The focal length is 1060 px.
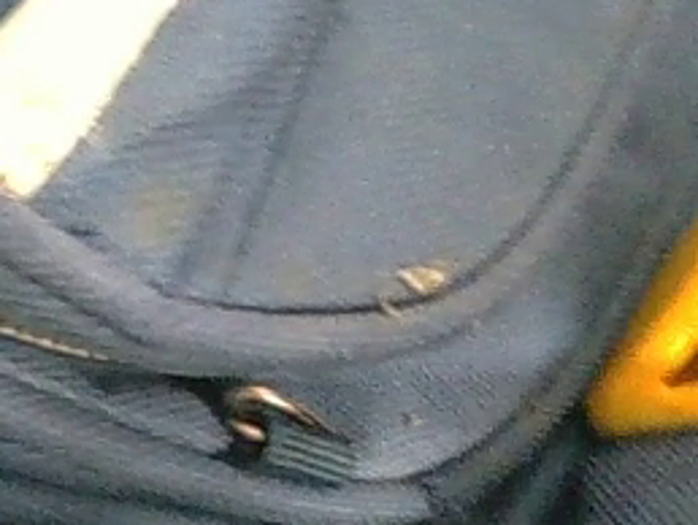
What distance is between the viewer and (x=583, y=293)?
116 millimetres

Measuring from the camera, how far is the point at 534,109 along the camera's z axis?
119 millimetres

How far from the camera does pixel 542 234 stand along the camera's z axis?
0.375 feet

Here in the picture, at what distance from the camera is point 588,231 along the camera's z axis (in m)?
0.118

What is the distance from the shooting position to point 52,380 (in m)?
0.079

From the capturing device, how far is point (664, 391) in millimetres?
109

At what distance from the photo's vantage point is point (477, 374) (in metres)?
0.107
